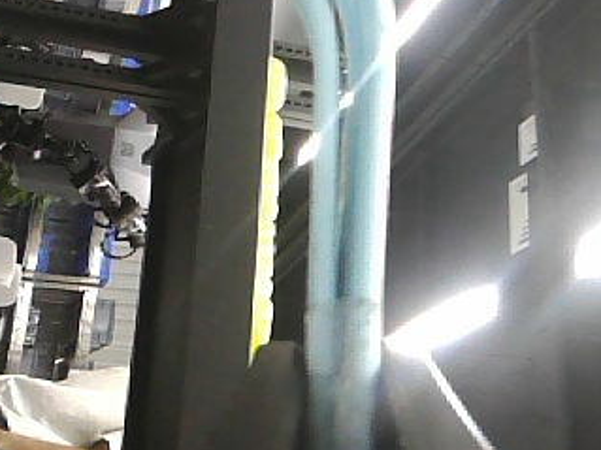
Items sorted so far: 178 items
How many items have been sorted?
178 items

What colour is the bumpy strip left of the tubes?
The bumpy strip is bright yellow-green.

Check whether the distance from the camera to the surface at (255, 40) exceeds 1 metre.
yes

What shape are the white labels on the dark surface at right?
The white labels are rectangular.

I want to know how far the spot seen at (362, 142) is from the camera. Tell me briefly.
About 0.12 metres.

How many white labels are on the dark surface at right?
Two labels

